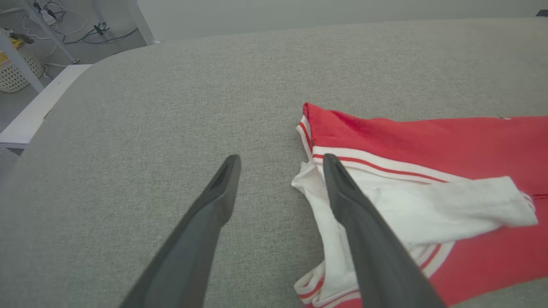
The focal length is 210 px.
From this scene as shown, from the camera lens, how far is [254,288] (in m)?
0.148

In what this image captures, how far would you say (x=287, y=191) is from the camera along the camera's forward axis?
18.2 centimetres

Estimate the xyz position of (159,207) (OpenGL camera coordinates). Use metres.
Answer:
(-0.101, -0.055, -0.181)

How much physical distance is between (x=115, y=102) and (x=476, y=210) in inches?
15.20

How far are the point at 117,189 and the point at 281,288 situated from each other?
0.171 metres

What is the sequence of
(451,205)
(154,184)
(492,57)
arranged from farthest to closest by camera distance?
(492,57), (154,184), (451,205)

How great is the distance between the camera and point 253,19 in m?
0.551

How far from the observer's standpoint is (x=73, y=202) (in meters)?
0.189

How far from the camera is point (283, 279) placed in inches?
5.91

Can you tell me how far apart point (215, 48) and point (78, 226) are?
283 mm

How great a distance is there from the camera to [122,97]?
0.271 metres

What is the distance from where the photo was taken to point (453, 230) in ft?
0.463

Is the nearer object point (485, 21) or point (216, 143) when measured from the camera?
point (216, 143)

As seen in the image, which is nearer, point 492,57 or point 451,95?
point 451,95

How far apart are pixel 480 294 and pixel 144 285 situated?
0.681 feet

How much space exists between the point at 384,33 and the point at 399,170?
0.869 ft

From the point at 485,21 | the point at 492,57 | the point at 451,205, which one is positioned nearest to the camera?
the point at 451,205

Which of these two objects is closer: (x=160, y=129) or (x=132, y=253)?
(x=132, y=253)

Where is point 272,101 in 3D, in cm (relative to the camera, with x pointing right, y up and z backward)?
(-0.1, 5.2, -24.1)

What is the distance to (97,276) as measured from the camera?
15.5 centimetres

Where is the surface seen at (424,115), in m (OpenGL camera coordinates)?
(0.159, 0.032, -0.219)

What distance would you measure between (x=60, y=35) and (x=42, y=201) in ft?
5.669

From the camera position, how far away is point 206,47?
0.331 meters
